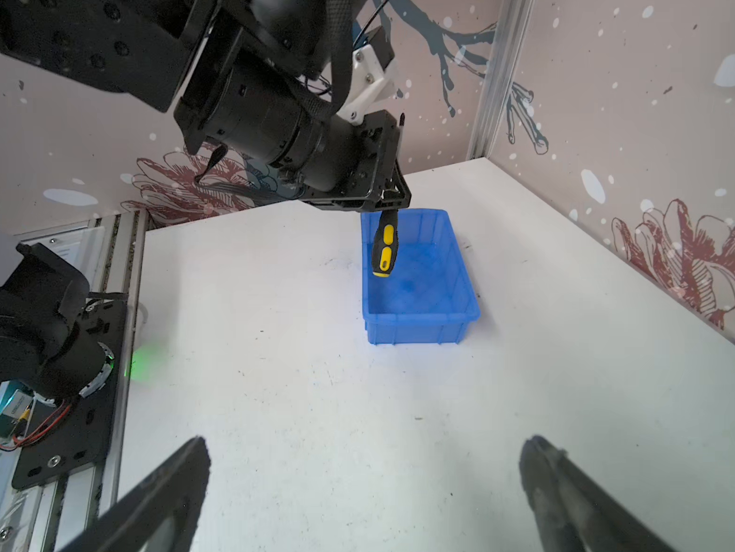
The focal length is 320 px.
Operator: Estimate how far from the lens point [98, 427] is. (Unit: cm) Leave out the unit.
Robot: 31.7
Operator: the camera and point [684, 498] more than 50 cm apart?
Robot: No.
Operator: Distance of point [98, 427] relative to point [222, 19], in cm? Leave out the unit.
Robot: 36.3
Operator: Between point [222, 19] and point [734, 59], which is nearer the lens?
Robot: point [222, 19]
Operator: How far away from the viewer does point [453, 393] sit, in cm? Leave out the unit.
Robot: 35.7
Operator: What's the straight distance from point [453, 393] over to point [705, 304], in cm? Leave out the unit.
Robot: 41.3
